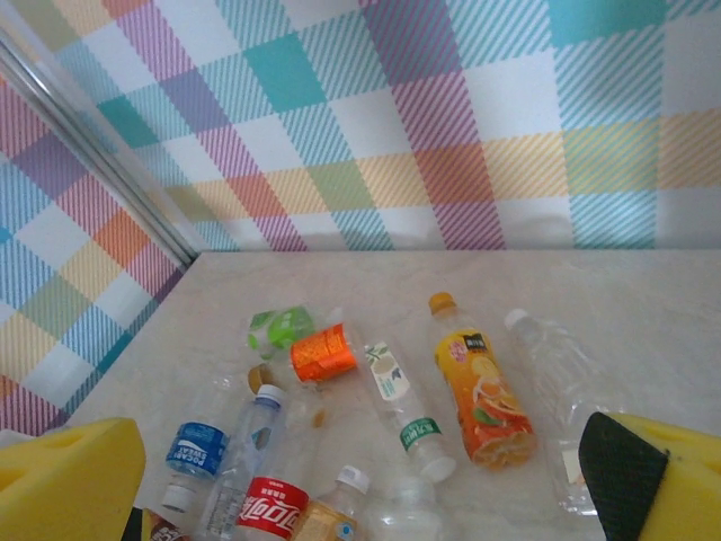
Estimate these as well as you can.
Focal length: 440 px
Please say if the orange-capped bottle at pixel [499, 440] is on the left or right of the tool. right
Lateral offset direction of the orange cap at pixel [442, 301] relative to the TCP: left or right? right
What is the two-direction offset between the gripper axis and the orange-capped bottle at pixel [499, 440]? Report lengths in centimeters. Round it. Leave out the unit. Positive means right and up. [12, -23]
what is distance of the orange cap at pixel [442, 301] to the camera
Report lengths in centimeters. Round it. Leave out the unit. 53
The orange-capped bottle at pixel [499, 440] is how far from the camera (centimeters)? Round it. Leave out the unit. 38
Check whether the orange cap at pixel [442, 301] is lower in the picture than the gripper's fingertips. no
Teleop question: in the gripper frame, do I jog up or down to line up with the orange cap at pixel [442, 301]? down
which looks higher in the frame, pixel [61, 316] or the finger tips pixel [61, 316]
